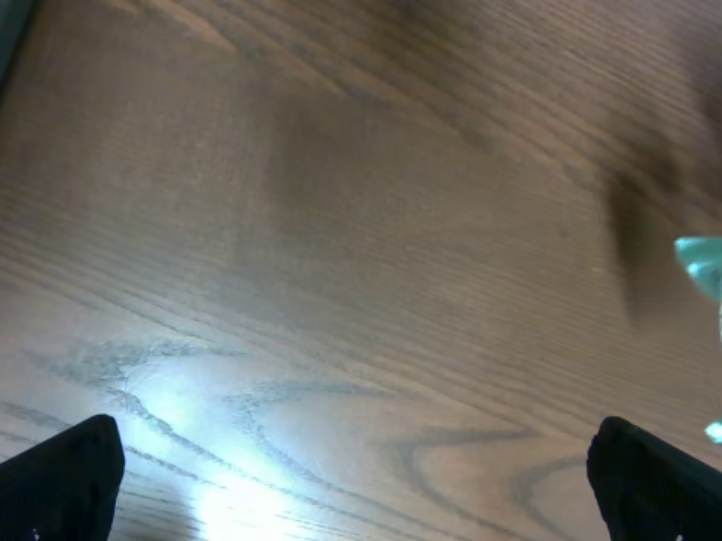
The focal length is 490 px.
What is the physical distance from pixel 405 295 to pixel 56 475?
27.3cm

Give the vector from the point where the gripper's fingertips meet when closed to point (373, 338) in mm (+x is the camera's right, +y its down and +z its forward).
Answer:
(11, 12, 237)

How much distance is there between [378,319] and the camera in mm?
332

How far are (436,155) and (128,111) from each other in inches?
7.90

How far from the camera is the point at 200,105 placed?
0.307 meters

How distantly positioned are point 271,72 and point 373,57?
0.069 meters

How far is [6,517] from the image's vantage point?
0.213 feet

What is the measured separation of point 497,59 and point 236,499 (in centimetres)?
34.9

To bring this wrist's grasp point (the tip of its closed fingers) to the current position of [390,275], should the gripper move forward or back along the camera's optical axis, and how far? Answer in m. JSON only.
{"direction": "forward", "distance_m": 0.238}

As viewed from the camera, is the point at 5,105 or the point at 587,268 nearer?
the point at 5,105

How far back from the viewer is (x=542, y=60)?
1.154ft

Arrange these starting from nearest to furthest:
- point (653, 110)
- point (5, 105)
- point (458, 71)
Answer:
point (5, 105), point (458, 71), point (653, 110)

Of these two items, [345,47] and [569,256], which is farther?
[569,256]

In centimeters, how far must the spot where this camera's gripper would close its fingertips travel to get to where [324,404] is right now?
23.9

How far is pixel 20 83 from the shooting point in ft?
0.939

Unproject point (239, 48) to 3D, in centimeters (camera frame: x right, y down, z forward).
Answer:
(-7.8, -14.2, 31.1)

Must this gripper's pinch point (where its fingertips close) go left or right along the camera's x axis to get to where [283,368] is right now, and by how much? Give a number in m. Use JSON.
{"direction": "left", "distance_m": 0.049}

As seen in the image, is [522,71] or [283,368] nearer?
[283,368]

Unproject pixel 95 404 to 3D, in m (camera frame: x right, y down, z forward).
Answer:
(-0.164, 0.083, 0.298)

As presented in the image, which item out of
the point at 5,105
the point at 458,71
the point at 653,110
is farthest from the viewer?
the point at 653,110

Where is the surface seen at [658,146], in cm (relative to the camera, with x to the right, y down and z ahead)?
(22.7, -9.5, 37.2)

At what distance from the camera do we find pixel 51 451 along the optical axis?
75mm

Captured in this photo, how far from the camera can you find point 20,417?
290 millimetres

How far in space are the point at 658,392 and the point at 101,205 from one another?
41.9 cm

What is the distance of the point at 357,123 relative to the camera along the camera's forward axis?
1.071ft

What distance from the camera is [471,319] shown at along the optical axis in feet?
1.133

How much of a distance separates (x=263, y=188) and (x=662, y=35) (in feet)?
1.061
